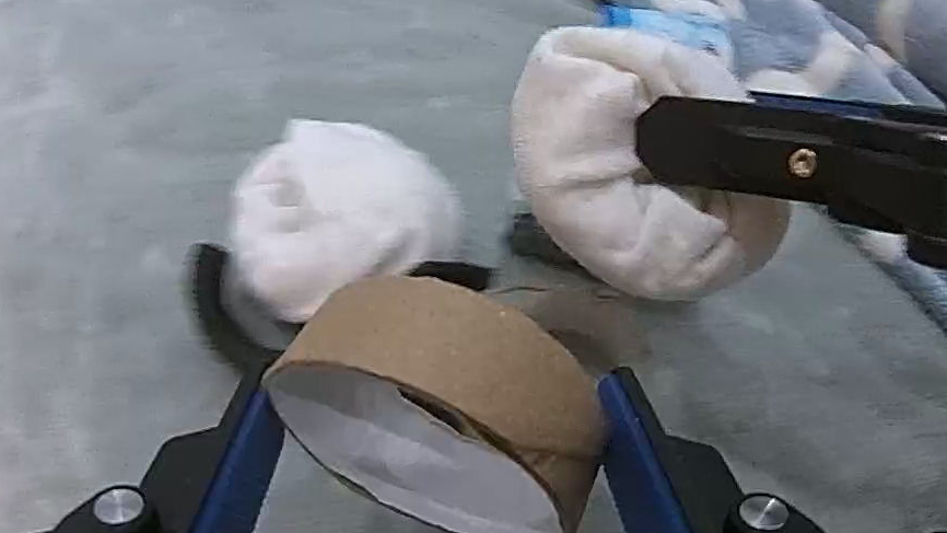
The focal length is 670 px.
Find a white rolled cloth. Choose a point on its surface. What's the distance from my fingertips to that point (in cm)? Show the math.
Where the fingertips would meet: at (438, 381), depth ≈ 13.1 cm
White rolled cloth: at (620, 183), depth ≈ 14.0 cm
Ahead = object depth − fingertip depth = 14.0 − 13.1 = 0.9 cm
Right of the fingertips ≈ 3.9 cm
Down from the fingertips ≈ -4.0 cm
Straight-line distance = √(ahead² + right² + down²) = √(0.9² + 3.9² + (-4.0)²) = 5.7 cm
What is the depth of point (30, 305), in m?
0.188
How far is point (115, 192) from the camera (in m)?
0.227
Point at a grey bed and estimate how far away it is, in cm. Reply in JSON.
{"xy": [226, 8], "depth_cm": 33.0}
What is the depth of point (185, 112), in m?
0.265
